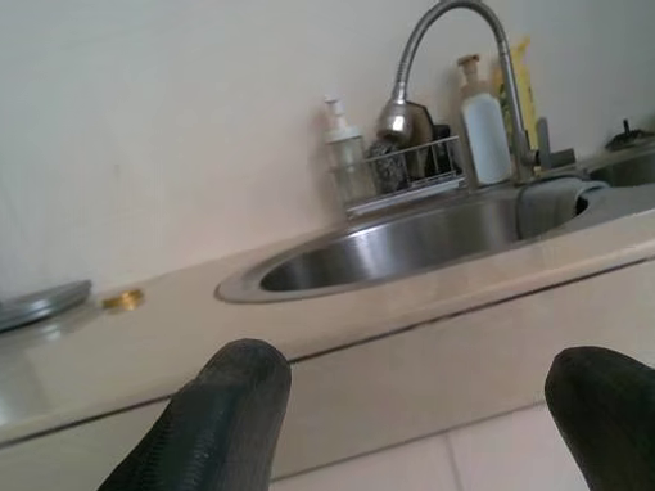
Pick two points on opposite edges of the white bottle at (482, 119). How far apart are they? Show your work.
True span ~ 18.9 cm
Edge pixels: (467, 56), (497, 182)
Apparent span = sqrt((497 - 467)**2 + (182 - 56)**2) = 130 px
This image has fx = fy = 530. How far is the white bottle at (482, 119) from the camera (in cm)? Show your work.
Depth = focal length * true span / apparent span = 530 * 18.9 / 130 = 77.1 cm
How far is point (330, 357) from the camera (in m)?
0.292
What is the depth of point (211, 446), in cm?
6.5
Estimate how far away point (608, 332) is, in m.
0.303
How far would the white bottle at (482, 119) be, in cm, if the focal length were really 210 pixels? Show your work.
Depth = focal length * true span / apparent span = 210 * 18.9 / 130 = 30.5 cm
